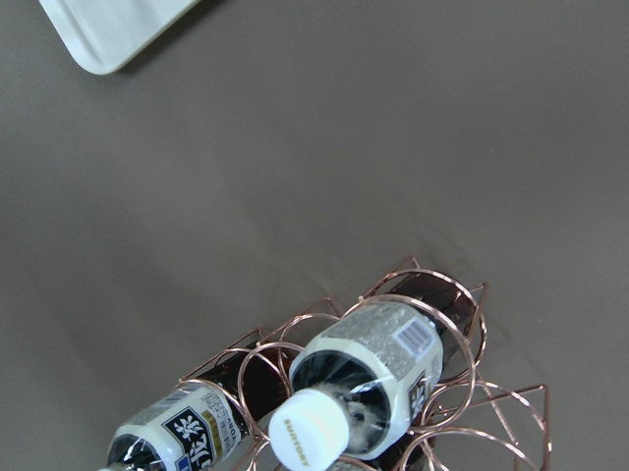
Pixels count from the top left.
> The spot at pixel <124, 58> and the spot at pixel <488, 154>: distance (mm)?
316
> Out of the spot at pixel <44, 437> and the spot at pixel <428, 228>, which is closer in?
spot at pixel <428, 228>
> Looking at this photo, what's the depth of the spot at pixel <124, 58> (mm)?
397
